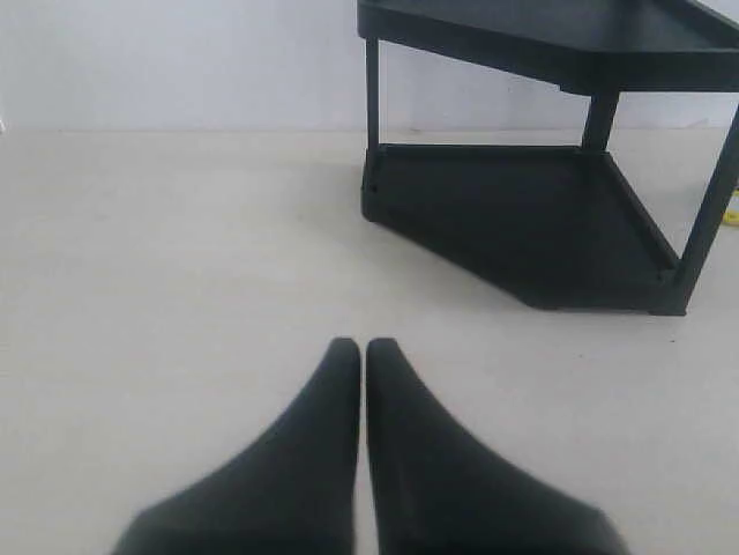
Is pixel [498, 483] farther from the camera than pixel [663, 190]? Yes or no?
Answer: No.
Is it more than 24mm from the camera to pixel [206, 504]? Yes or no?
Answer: Yes.
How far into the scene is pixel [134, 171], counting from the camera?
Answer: Close to 601mm.
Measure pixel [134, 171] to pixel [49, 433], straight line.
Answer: About 334mm.
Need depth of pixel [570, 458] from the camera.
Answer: 305mm.
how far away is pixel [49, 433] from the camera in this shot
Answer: It's about 332mm away.
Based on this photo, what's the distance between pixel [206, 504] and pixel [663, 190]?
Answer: Roughly 577mm in a straight line.
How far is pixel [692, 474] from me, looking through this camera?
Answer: Roughly 295mm from the viewpoint.
